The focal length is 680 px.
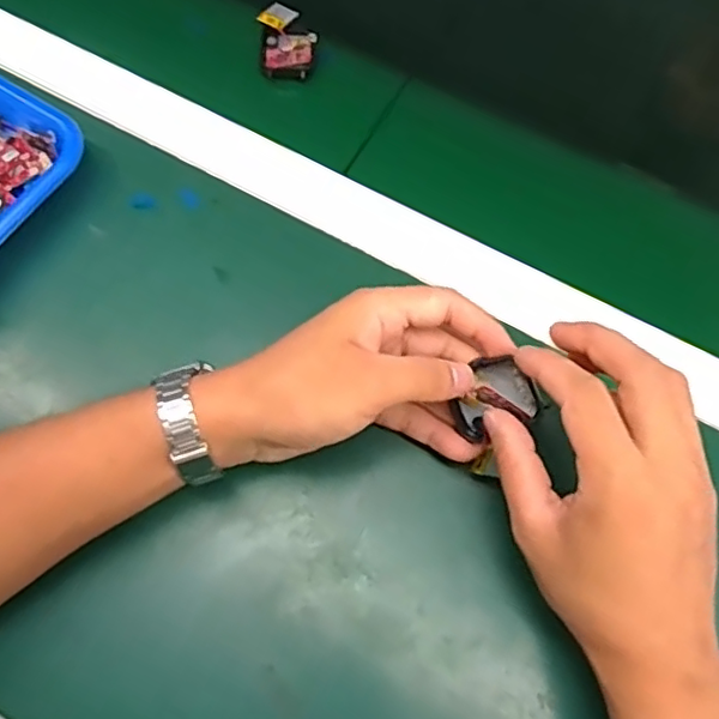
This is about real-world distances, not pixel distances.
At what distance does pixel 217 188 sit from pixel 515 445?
24.3 centimetres

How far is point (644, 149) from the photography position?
105.0cm

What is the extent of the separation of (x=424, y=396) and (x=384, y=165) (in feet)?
0.689

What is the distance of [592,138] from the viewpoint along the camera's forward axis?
1048 millimetres

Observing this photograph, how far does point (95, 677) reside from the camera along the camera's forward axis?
0.316 m

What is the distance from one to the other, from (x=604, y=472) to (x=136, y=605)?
0.721 feet

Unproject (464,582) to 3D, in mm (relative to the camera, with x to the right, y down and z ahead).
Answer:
(52, 110, 344)

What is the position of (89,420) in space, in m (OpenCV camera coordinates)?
(-0.119, 0.026, 0.302)

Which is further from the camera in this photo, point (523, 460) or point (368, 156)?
point (368, 156)

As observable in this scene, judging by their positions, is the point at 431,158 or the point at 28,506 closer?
the point at 28,506

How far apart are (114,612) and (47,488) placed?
7.3 centimetres

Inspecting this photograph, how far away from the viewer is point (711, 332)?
481 mm

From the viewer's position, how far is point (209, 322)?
1.296 feet

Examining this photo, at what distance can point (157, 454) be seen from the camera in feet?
1.009

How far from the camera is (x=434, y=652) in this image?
1.091 ft

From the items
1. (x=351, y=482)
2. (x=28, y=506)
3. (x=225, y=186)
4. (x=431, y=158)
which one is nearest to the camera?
(x=28, y=506)

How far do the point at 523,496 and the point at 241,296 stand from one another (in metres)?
0.199

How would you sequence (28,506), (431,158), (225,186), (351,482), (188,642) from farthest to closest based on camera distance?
1. (431,158)
2. (225,186)
3. (351,482)
4. (188,642)
5. (28,506)

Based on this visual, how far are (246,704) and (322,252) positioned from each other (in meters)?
0.246

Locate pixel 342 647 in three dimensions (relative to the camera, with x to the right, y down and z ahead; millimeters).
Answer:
(-8, 137, 333)

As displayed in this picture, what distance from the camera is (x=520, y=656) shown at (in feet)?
1.089

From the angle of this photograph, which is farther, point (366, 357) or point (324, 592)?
point (324, 592)

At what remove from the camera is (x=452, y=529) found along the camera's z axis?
1.156 feet
